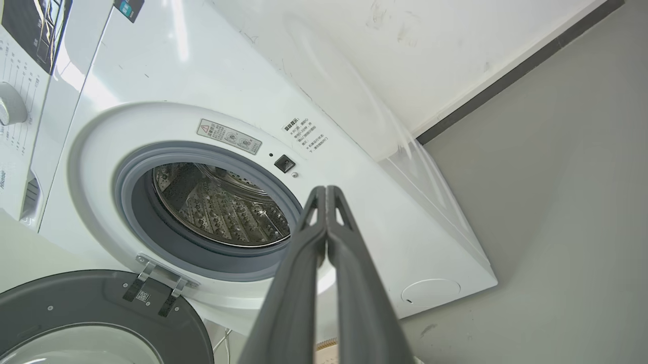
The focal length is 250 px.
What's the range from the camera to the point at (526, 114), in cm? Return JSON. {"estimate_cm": 68.5}
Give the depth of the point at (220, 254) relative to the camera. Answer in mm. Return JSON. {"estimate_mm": 590}
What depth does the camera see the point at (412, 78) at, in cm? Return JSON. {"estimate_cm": 82.6}
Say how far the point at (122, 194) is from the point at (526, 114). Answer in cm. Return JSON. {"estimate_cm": 97.1}
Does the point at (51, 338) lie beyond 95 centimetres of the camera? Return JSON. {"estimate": false}
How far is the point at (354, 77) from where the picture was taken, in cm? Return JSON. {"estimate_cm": 63.4}
